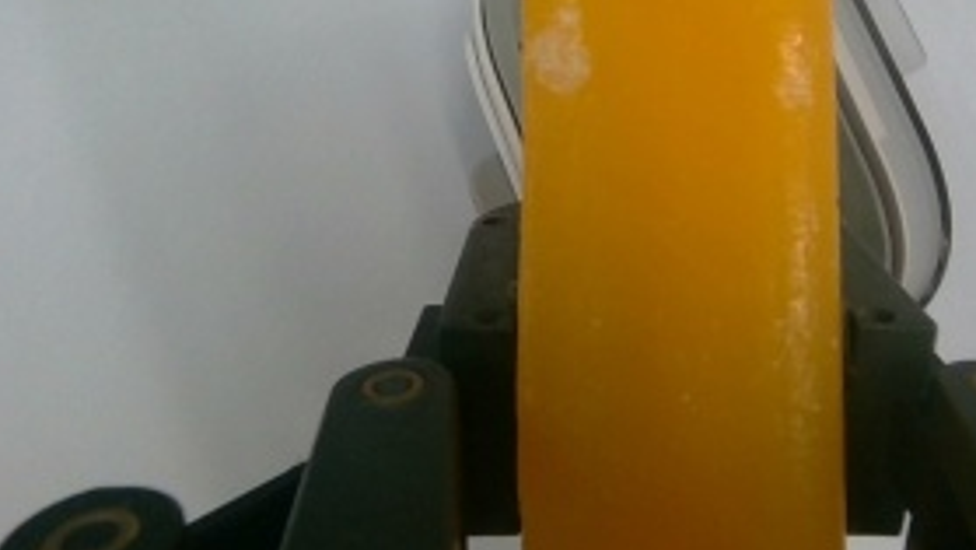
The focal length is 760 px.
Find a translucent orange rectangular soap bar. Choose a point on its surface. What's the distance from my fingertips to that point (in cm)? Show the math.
Where the fingertips would meet: pixel (646, 264), depth ≈ 11.2 cm
Translucent orange rectangular soap bar: pixel (683, 457), depth ≈ 6.9 cm
Ahead = object depth − fingertip depth = 6.9 − 11.2 = -4.3 cm
Right of the fingertips ≈ 0.0 cm
Down from the fingertips ≈ 1.5 cm
Straight-line distance = √(ahead² + right² + down²) = √((-4.3)² + 0.0² + 1.5²) = 4.6 cm
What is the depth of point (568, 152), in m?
0.07
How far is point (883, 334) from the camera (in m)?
0.08
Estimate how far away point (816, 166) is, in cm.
7.0
